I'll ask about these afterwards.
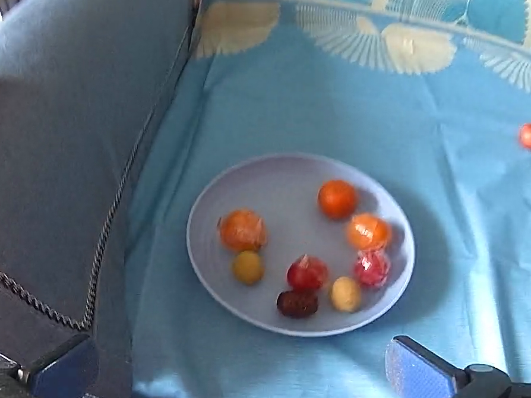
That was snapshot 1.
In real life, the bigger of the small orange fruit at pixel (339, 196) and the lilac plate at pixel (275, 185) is the lilac plate.
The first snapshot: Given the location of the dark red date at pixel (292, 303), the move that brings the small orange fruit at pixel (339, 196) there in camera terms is 49 mm to the left, 86 mm down and 61 mm back.
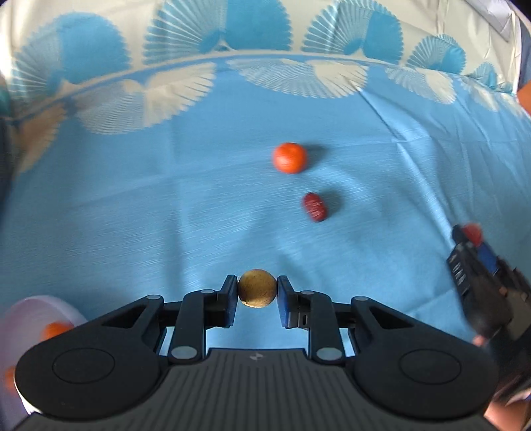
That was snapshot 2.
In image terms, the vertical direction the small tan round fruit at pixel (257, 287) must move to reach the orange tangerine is up.
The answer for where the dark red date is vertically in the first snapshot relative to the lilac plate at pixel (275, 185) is down.
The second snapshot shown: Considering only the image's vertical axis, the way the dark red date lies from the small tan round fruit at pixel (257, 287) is up.
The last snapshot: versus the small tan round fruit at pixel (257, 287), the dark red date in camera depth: farther
